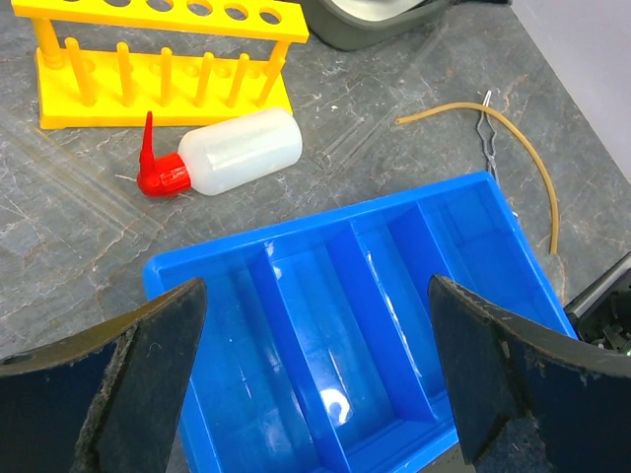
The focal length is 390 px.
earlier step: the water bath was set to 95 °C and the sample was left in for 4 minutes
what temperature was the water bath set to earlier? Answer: 95 °C
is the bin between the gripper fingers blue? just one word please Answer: yes
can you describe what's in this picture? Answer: a gripper is over a blue divided bin on a grey surface, with a yellow rack, a white bottle with a red top, some clear glass tubes and a curved tan tube around it.
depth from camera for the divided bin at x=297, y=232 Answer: Measured from the camera, the divided bin at x=297, y=232 is 11.6 inches away.
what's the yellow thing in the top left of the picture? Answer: a test tube rack
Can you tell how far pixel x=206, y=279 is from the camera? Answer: The distance between the camera and pixel x=206, y=279 comes out to 12.7 inches.
